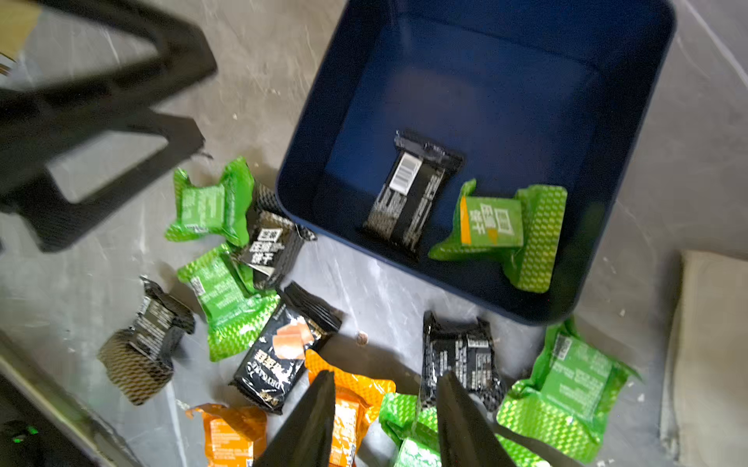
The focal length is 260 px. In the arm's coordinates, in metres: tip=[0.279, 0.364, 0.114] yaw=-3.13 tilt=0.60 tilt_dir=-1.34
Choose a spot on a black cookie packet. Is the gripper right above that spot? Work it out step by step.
Black cookie packet: pixel (302, 323)
Where the gripper would land: (402, 323)
Offset right in the picture ≈ -0.075 m
Offset up in the picture ≈ 0.000 m
Picture right, in the arm's axes = (cos(yaw), sin(yaw)) = (cos(-3.13), sin(-3.13)) = (-1.000, -0.012)
Picture up, in the arm's axes = (-sin(yaw), cos(yaw)) = (0.012, -1.000)
Move = offset right · picture right + offset up · picture up = -0.075 · (-1.000, -0.012) + 0.000 · (0.012, -1.000) = (0.075, 0.001) m
Target = tip + move = (0.279, 0.364) + (0.075, 0.001) = (0.354, 0.365) m
Distance to move = √(0.075² + 0.001²) = 0.075 m
Lined up (within 0.02 m)? 0.075 ≥ 0.02, so no
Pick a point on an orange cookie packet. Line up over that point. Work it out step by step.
Orange cookie packet: pixel (359, 391)
Where the gripper would land: (402, 323)
Offset right in the picture ≈ -0.029 m
Offset up in the picture ≈ -0.041 m
Picture right, in the arm's axes = (cos(yaw), sin(yaw)) = (cos(-3.13), sin(-3.13)) = (-1.000, -0.012)
Picture up, in the arm's axes = (-sin(yaw), cos(yaw)) = (0.012, -1.000)
Move = offset right · picture right + offset up · picture up = -0.029 · (-1.000, -0.012) + (-0.041) · (0.012, -1.000) = (0.029, 0.041) m
Target = tip + move = (0.279, 0.364) + (0.029, 0.041) = (0.308, 0.405) m
Distance to move = √(0.029² + 0.041²) = 0.050 m
Already lined up (within 0.02 m)? 0.050 ≥ 0.02, so no
